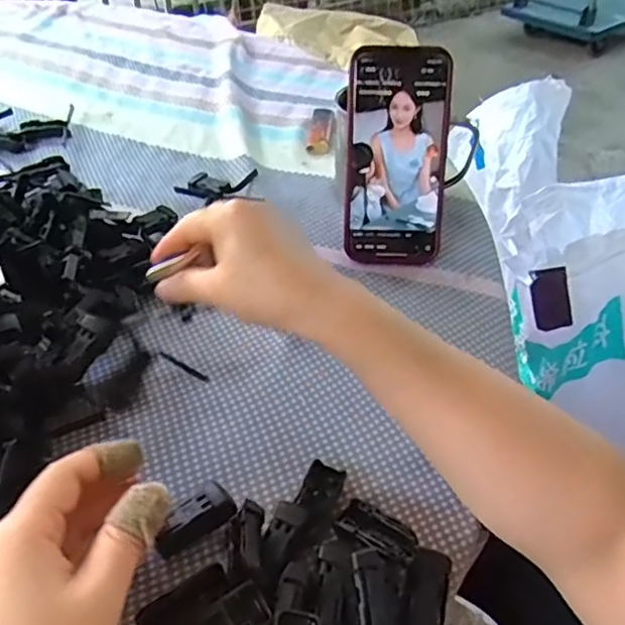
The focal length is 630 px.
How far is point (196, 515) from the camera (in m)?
0.33
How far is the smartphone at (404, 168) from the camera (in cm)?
48.2
